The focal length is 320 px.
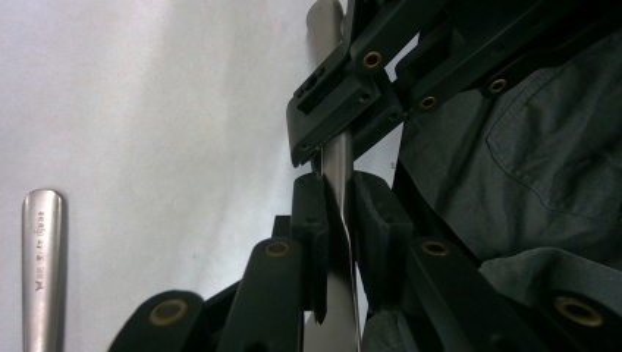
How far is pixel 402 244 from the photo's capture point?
0.069 m

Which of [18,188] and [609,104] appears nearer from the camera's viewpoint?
[18,188]

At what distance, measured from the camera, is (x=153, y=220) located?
5.33 inches

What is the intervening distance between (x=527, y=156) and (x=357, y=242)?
7.93 inches

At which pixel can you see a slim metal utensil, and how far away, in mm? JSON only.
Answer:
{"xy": [338, 157], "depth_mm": 95}

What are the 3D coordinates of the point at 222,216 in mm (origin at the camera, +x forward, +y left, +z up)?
(143, 40, -18)

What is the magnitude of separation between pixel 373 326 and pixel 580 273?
137mm

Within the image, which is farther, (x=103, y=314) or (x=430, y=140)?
(x=430, y=140)

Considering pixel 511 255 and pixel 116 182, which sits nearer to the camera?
pixel 116 182

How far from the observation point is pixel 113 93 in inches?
5.25

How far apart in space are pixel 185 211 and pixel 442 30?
4.79 inches

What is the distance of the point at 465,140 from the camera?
0.233 meters

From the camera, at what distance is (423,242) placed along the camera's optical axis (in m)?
0.067

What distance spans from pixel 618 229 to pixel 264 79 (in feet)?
0.851

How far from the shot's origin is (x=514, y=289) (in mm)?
207

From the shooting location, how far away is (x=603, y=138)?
22.3cm

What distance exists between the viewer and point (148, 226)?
13.5cm

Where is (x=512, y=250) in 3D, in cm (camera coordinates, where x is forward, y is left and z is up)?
(22.4, -14.3, -5.2)
